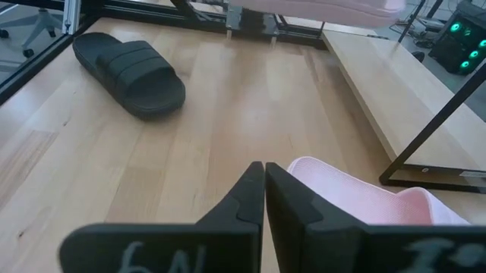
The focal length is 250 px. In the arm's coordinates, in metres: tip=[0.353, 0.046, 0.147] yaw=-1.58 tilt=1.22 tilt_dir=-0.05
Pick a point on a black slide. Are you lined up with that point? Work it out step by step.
Black slide: pixel (130, 71)
Going straight down, the gripper lands: below the image
Error right in the image ≈ -0.156 m
Error up in the image ≈ 0.237 m
Image right, in the arm's axes = (cos(yaw), sin(yaw)) = (cos(-1.58), sin(-1.58)) = (-0.009, -1.000)
Image up, in the arm's axes = (-sin(yaw), cos(yaw)) = (1.000, -0.009)
Move = error right × image right + error up × image up = -0.156 × (-0.009, -1.000) + 0.237 × (1.000, -0.009) = (0.238, 0.154) m
Goal = tip + move = (0.353, 0.046) + (0.238, 0.154) = (0.591, 0.200) m
Length of the move = √(0.238² + 0.154²) = 0.283 m
Lined up (within 0.02 m)? 0.283 ≥ 0.02, so no
